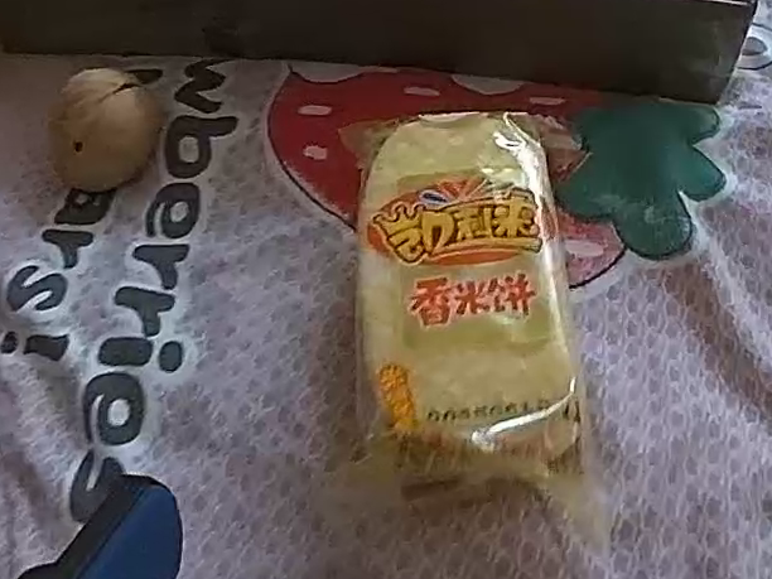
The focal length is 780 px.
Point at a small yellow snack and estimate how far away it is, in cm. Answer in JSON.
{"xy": [468, 350], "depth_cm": 13.1}
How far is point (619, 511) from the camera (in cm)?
13.8
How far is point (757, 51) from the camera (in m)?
0.205
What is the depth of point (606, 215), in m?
0.177
